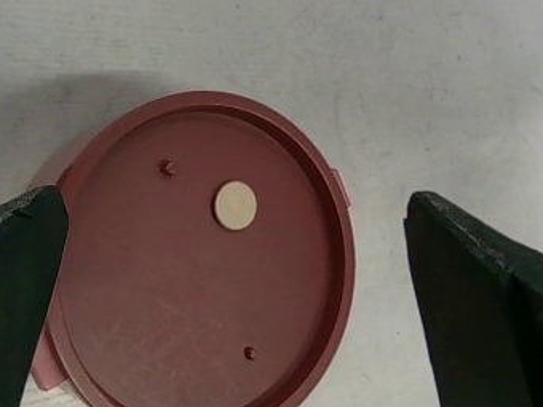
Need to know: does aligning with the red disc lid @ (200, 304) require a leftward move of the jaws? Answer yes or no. yes
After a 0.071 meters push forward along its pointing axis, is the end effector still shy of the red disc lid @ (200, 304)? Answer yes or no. no
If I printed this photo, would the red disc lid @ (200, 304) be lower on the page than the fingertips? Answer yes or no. yes
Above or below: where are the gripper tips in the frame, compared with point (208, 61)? below
